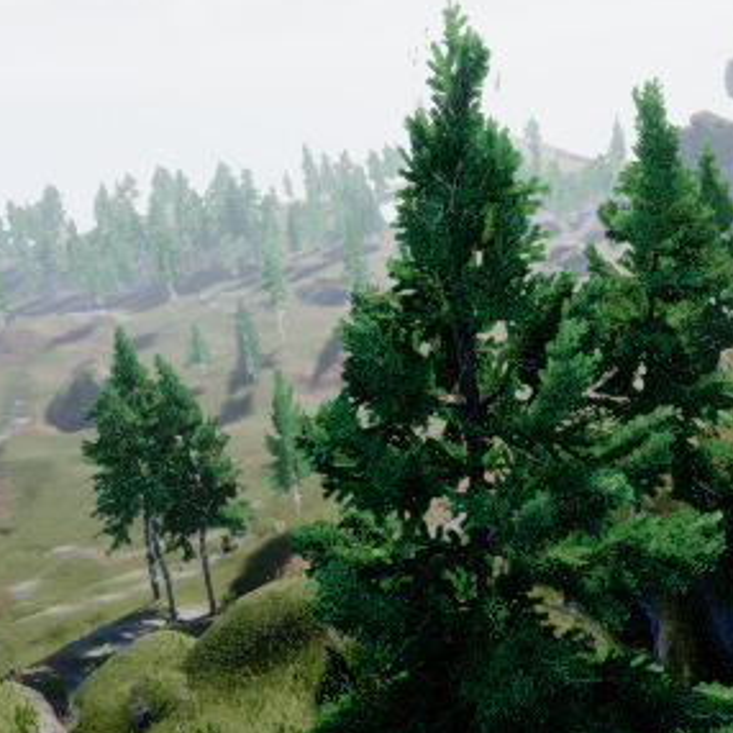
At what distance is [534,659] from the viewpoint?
25.5 ft

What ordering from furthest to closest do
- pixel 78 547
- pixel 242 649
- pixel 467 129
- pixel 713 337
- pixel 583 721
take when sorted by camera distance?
pixel 78 547
pixel 713 337
pixel 242 649
pixel 583 721
pixel 467 129

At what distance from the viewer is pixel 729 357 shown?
22.4 m

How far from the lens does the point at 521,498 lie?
26.3ft

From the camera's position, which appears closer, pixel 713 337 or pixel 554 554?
pixel 554 554

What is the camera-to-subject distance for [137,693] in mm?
21150

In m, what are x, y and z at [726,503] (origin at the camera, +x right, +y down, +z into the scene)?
(7.63, 2.82, 16.83)

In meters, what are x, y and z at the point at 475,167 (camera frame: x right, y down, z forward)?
(1.10, -1.97, 7.78)

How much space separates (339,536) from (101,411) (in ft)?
103

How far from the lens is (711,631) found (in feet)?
50.4

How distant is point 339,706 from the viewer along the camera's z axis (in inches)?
353

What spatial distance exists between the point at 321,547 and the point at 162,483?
31.8 m

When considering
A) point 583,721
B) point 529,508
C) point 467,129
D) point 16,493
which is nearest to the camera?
point 529,508

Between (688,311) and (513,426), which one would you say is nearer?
(513,426)

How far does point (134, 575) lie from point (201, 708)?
4121 cm

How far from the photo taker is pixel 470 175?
307 inches

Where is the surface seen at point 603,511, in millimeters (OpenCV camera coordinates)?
(2159, 1261, 7304)

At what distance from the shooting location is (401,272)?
8.89m

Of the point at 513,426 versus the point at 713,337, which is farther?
the point at 713,337

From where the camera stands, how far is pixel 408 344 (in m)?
8.58

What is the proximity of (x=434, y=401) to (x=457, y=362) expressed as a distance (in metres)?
1.00

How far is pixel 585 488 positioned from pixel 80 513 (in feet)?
235

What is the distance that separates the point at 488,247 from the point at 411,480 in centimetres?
254
